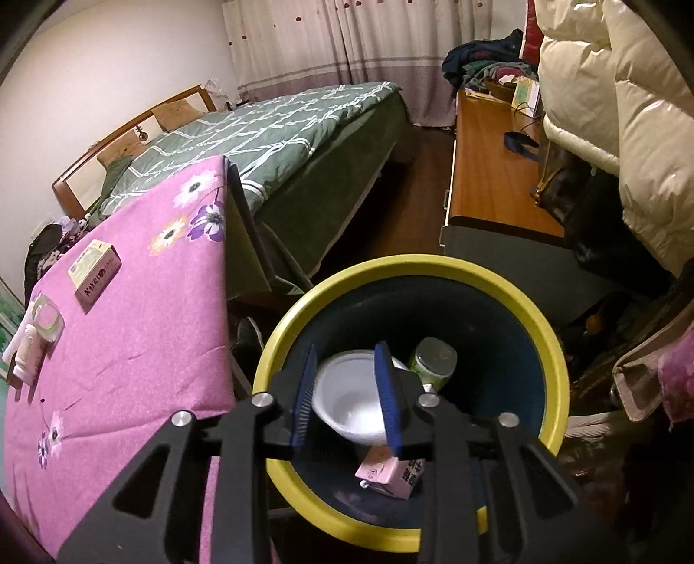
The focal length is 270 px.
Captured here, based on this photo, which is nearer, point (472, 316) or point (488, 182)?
point (472, 316)

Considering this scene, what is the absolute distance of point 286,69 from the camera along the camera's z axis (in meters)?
2.279

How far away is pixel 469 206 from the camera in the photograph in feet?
1.567

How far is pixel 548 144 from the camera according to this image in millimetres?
360

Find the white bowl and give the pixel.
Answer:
[347, 399]

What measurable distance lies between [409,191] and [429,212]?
0.855 feet

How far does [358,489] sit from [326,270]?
1.084 metres

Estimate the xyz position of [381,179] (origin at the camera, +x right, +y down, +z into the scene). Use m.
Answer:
(0.267, -0.739, 1.769)

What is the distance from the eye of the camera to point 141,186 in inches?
46.25

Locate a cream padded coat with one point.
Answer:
(607, 109)

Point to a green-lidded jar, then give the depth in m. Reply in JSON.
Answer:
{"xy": [434, 360], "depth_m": 0.273}

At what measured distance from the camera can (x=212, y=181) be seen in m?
0.307

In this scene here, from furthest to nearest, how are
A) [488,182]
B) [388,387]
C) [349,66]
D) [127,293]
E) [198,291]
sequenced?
1. [349,66]
2. [488,182]
3. [127,293]
4. [198,291]
5. [388,387]

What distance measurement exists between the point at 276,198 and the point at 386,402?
70.9 centimetres

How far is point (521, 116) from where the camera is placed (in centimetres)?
88.5

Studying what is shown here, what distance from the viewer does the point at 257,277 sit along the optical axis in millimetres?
583

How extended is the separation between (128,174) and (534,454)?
7.608 ft

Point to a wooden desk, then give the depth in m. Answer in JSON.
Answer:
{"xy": [490, 174], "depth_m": 0.548}

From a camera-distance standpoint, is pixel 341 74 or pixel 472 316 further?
pixel 341 74

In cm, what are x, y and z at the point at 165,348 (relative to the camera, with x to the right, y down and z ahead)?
(-13.0, 4.7, 16.0)

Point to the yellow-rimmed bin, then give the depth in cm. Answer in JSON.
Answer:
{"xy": [408, 269], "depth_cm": 23.9}

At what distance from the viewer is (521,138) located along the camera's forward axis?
0.631m

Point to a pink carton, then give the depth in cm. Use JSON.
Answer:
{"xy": [386, 473], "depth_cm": 19.4}
